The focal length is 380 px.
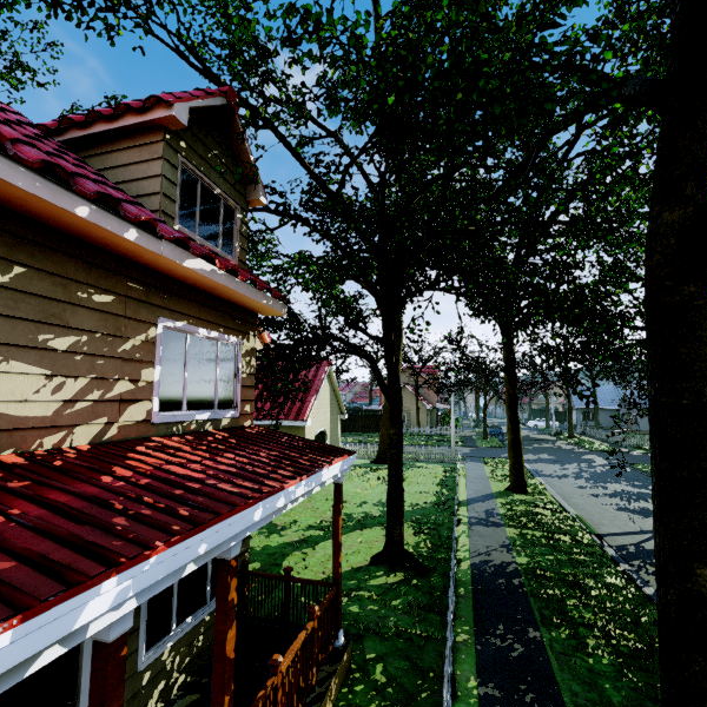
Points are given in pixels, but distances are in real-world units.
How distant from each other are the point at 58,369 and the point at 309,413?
1570 cm

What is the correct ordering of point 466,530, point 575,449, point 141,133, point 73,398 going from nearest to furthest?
point 73,398
point 141,133
point 466,530
point 575,449

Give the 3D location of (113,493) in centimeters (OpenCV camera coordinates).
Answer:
(-192, 112, 301)

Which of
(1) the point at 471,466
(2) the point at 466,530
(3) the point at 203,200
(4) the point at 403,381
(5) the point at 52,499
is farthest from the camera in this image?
(4) the point at 403,381

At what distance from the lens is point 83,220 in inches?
144

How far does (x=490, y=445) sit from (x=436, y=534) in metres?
27.5

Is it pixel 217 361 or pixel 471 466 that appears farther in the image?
pixel 471 466

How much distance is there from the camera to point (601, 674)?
612 cm

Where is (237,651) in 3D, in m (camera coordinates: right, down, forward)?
(-1.86, 4.78, 5.95)

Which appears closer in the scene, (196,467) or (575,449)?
(196,467)

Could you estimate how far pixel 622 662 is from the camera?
6419 mm

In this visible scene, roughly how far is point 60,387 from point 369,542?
10.1m

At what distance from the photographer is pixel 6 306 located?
3.37 meters

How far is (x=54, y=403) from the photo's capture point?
3738 mm

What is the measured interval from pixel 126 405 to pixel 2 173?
2548mm

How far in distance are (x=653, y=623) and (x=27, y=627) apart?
1073 cm

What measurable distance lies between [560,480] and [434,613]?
17377mm

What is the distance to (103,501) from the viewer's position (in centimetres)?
278

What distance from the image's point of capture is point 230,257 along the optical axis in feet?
22.0

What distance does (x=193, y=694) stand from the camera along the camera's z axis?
506cm

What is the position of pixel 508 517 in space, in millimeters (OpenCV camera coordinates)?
(5958, 6341, 14290)

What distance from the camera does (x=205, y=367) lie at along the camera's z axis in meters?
6.02
